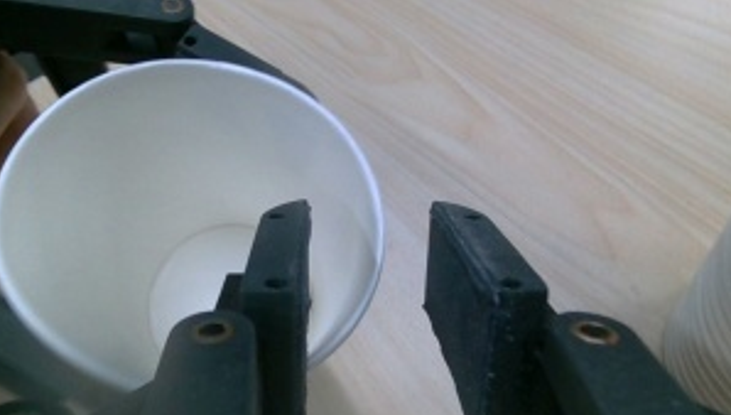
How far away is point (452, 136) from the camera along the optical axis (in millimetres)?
257

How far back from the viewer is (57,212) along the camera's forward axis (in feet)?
0.31

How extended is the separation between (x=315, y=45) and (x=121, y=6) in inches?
8.14

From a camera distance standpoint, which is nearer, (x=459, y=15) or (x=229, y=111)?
(x=229, y=111)

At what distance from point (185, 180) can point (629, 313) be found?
158 mm

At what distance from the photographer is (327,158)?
0.373 ft

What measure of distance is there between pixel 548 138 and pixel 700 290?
0.10m

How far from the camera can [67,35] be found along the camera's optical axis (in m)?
0.12

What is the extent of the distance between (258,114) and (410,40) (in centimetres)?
20.9

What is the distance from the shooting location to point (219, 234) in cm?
14.8

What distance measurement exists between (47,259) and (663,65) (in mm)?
269

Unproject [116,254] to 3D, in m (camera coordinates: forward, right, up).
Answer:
(0.116, -0.056, -0.011)

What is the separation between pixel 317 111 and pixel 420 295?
116mm

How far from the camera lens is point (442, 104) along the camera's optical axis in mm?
270

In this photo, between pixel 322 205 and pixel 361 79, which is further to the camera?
pixel 361 79

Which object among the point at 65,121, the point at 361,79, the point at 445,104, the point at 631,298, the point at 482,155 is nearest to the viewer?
the point at 65,121

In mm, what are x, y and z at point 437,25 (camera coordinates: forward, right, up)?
(307, 40, 103)

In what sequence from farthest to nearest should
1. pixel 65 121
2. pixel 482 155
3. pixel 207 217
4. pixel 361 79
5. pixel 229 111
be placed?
1. pixel 361 79
2. pixel 482 155
3. pixel 207 217
4. pixel 229 111
5. pixel 65 121

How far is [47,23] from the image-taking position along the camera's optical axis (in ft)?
0.38

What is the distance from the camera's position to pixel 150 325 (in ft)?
0.43

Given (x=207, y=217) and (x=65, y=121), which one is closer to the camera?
(x=65, y=121)

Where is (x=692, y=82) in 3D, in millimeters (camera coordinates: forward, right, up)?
(251, 146, 56)

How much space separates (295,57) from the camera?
1.030 feet
